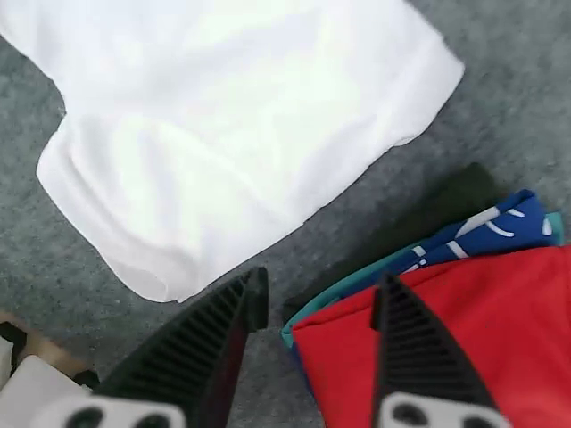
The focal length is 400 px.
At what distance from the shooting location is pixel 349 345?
0.212 m

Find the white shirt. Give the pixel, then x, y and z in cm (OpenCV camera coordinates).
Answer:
(223, 116), at (-4.0, -5.5, 22.5)

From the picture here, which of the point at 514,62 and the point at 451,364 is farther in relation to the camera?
the point at 514,62

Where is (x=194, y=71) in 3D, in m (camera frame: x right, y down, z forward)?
(-0.054, -0.077, 0.216)

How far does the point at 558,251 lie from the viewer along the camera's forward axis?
0.217m

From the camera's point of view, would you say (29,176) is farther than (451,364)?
Yes

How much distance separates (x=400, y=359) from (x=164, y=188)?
177 mm

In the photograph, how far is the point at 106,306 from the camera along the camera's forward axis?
0.785ft

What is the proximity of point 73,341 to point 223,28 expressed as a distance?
0.199m

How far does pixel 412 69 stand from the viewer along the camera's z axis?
0.241 metres

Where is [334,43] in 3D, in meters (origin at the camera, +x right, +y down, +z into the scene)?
(0.023, -0.097, 0.227)

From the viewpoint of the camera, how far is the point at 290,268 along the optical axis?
10.16 inches

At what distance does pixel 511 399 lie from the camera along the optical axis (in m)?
0.225

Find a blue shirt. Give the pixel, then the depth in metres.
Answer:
(482, 231), 0.229 metres

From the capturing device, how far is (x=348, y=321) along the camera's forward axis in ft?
0.696

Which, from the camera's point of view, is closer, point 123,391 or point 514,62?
point 123,391

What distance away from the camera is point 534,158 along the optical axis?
0.899ft

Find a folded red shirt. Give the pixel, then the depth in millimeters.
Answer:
[508,325], 222 millimeters

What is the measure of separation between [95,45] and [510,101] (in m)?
0.246

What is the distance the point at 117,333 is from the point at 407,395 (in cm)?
21.4
